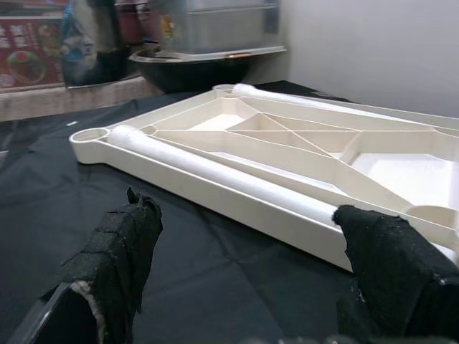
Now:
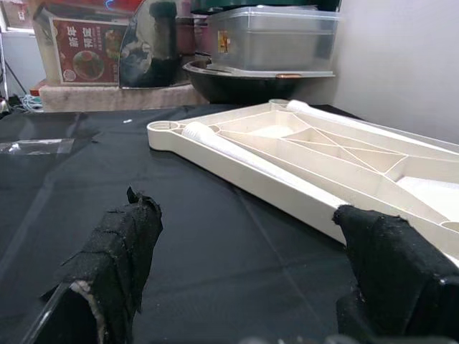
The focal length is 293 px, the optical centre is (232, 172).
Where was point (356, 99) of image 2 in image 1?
[311, 72]
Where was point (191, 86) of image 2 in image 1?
[142, 77]
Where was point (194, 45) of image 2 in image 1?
[141, 33]
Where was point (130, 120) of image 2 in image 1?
[75, 122]
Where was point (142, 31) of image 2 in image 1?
[80, 24]
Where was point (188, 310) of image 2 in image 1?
hidden
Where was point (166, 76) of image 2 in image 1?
[115, 69]
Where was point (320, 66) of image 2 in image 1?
[270, 41]
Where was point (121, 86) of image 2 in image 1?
[67, 86]
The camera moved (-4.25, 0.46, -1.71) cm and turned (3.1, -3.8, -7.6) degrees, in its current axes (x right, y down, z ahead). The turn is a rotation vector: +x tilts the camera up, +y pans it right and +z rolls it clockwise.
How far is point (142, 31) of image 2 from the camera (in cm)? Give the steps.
In image 1: (80, 24)
Lens distortion: small
With the camera's turn undone = (80, 24) rotated by (-3.1, 3.8, 7.6) degrees = (126, 31)
Parallax in x = 126 − 142 = -16 px
Pixels from centre = 126 − 232 = -106 px
Depth = (focal length × move right − pixels from centre × move ahead) / parallax = (293 × (-4.25) − (-106) × (-1.71)) / (-16) = (-1245.25 − 181.26) / (-16) = -1426.51 / (-16) = 89.2 cm
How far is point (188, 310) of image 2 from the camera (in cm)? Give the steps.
In image 1: hidden, so can't triangulate
Depth by eye ≈ 21.2 cm
